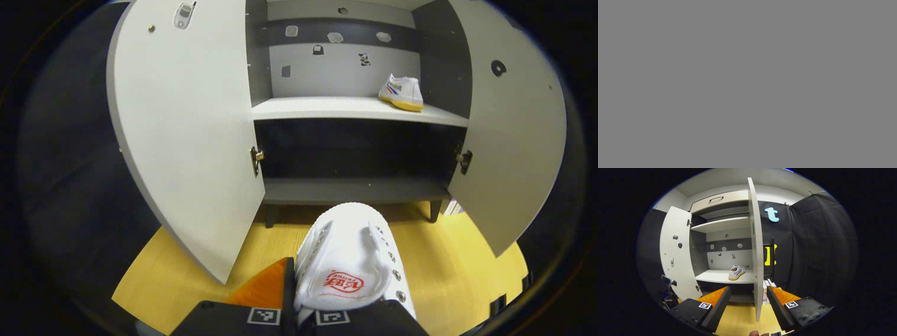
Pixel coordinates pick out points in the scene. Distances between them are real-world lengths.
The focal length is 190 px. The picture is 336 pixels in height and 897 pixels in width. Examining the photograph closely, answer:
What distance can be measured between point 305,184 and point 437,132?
1.280 feet

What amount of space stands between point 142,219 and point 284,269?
933 millimetres

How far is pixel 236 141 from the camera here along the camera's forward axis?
26.7 cm

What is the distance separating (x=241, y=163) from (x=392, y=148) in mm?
516

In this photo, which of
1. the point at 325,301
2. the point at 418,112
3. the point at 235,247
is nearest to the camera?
the point at 325,301

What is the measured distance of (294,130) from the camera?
1.930 feet

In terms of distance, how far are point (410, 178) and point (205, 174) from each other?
0.445 meters

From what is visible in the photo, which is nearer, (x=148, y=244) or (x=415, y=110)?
(x=415, y=110)

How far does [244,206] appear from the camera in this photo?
0.966ft

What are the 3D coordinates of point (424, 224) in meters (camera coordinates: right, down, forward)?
(0.348, 0.176, 0.419)

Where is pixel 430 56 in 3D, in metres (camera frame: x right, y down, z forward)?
(0.384, -0.371, 0.358)

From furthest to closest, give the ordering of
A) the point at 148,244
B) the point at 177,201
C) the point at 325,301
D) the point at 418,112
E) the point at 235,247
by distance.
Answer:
the point at 148,244 → the point at 418,112 → the point at 235,247 → the point at 177,201 → the point at 325,301

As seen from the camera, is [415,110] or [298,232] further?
[298,232]

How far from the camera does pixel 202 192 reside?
0.188 m

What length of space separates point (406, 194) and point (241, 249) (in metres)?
0.407

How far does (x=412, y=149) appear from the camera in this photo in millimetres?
558

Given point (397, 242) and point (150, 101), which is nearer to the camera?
point (150, 101)

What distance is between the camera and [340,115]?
30.5cm

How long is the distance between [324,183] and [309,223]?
13.8cm

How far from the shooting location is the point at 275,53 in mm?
480

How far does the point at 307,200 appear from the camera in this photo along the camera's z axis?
379mm

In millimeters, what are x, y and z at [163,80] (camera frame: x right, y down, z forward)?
(-114, -84, 113)

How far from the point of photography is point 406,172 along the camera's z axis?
1.460ft
